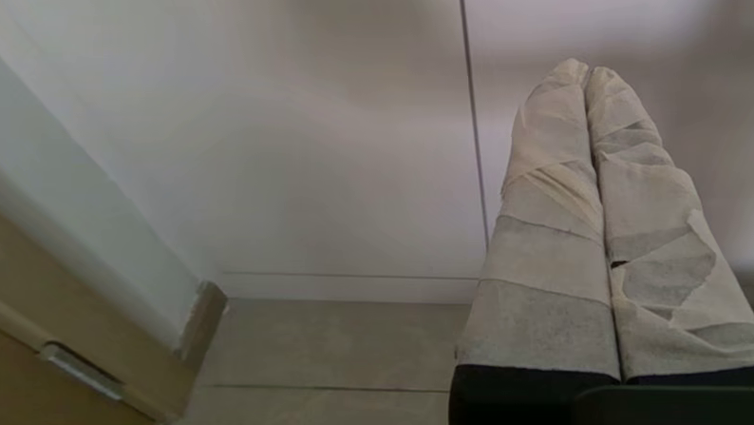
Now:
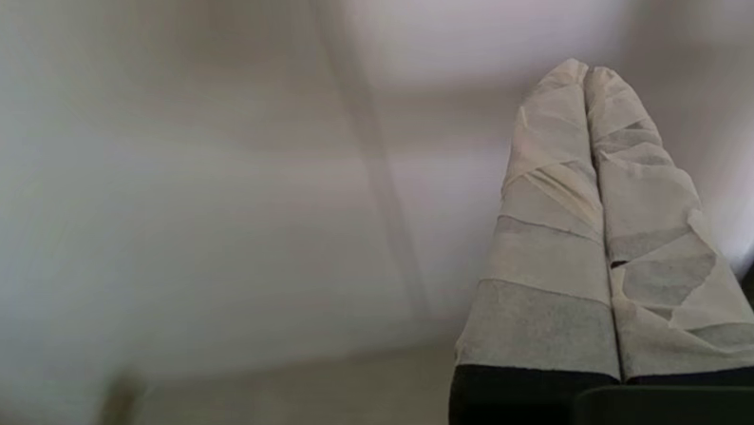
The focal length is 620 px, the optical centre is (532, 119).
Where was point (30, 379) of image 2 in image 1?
[141, 273]
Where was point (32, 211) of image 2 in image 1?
[167, 118]
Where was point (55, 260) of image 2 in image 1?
[176, 167]
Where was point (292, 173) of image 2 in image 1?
[392, 113]
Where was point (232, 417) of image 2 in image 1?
[300, 342]
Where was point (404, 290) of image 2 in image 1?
[472, 245]
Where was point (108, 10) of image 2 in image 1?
out of view
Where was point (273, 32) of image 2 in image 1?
out of view
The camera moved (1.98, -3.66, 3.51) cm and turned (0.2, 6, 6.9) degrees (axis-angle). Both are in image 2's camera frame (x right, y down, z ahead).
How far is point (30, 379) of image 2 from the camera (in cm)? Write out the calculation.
Match in image 1: (141, 273)
Lens distortion: too large to triangulate
Estimated depth ≈ 74.9 cm
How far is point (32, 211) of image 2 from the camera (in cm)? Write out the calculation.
Match in image 1: (167, 118)
Lens distortion: too large to triangulate
Estimated depth ≈ 60.2 cm
